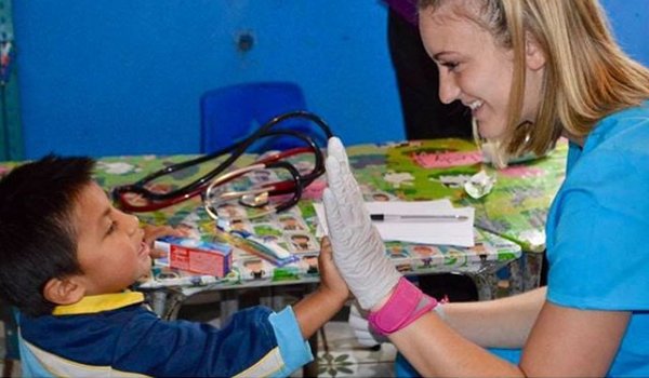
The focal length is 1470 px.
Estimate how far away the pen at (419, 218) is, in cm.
208.4
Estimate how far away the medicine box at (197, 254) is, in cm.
194.1
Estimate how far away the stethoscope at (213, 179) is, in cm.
218.3
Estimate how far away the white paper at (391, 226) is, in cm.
206.2
